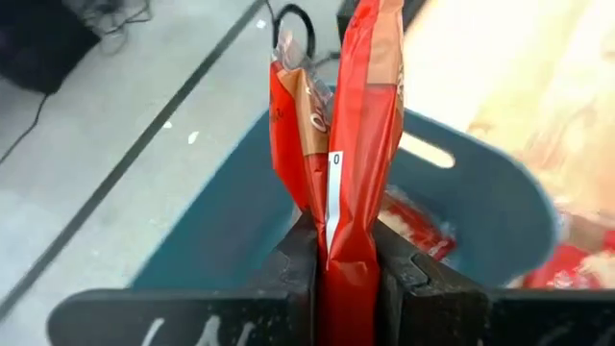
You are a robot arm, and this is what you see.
the surface at 513,106 depth estimate (meters)	0.305
camera range gap the surface at 356,296 over the surface at 471,297 (meters)	0.030
the surface at 151,170 distance from lens (meters)	1.446
the surface at 524,177 distance to camera (meters)	0.176
point-to-point distance the surface at 160,43–the surface at 471,297 (meters)	2.120
